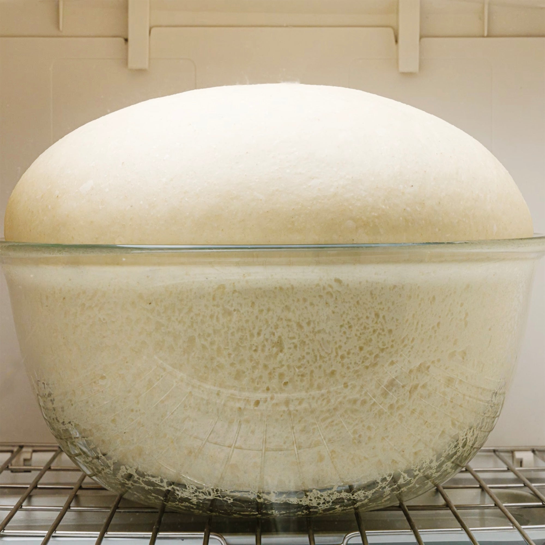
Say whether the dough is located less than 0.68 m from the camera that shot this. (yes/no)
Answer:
Yes.
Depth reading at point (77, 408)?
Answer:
Approx. 0.462 m.
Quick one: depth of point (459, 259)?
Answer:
Approx. 0.434 m.
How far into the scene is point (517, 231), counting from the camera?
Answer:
Approx. 0.469 m.
